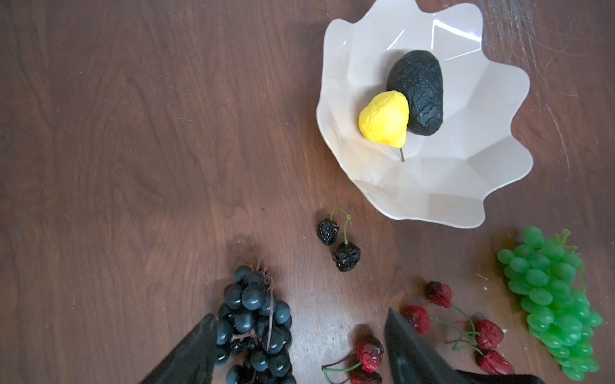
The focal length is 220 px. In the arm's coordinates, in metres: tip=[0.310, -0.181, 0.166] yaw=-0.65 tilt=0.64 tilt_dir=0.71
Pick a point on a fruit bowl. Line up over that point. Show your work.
Fruit bowl: pixel (462, 162)
Spot straight below the gripper: (279, 269)
Offset right in the image ≈ 0.223 m
Offset up in the image ≈ 0.118 m
Image right, in the arm's axes = (cos(yaw), sin(yaw)) = (cos(-0.65), sin(-0.65)) = (0.796, -0.605)
Image up, in the arm's axes = (-sin(yaw), cos(yaw)) = (0.605, 0.796)
Move = offset right · image right + offset up · image up = 0.223 · (0.796, -0.605) + 0.118 · (0.605, 0.796) = (0.249, -0.041) m
Goal = tip + move = (0.310, -0.181) + (0.249, -0.041) = (0.559, -0.222) m
Length of the move = √(0.249² + (-0.041)²) = 0.252 m
Lined up to begin with (within 0.02 m)? 0.252 ≥ 0.02, so no
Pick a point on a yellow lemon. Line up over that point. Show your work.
Yellow lemon: pixel (383, 117)
Spot straight below the gripper: (279, 269)
Offset right in the image ≈ 0.105 m
Offset up in the image ≈ 0.150 m
Image right, in the arm's axes = (cos(yaw), sin(yaw)) = (cos(-0.65), sin(-0.65)) = (0.796, -0.605)
Image up, in the arm's axes = (-sin(yaw), cos(yaw)) = (0.605, 0.796)
Move = offset right · image right + offset up · image up = 0.105 · (0.796, -0.605) + 0.150 · (0.605, 0.796) = (0.174, 0.056) m
Goal = tip + move = (0.310, -0.181) + (0.174, 0.056) = (0.484, -0.125) m
Length of the move = √(0.174² + 0.056²) = 0.183 m
Lined up to begin with (within 0.02 m)? 0.183 ≥ 0.02, so no
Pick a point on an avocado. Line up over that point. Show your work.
Avocado: pixel (415, 75)
Spot straight below the gripper: (279, 269)
Offset right in the image ≈ 0.144 m
Offset up in the image ≈ 0.197 m
Image right, in the arm's axes = (cos(yaw), sin(yaw)) = (cos(-0.65), sin(-0.65)) = (0.796, -0.605)
Image up, in the arm's axes = (-sin(yaw), cos(yaw)) = (0.605, 0.796)
Move = offset right · image right + offset up · image up = 0.144 · (0.796, -0.605) + 0.197 · (0.605, 0.796) = (0.234, 0.070) m
Goal = tip + move = (0.310, -0.181) + (0.234, 0.070) = (0.544, -0.111) m
Length of the move = √(0.234² + 0.070²) = 0.244 m
Lined up to begin with (within 0.02 m)? 0.244 ≥ 0.02, so no
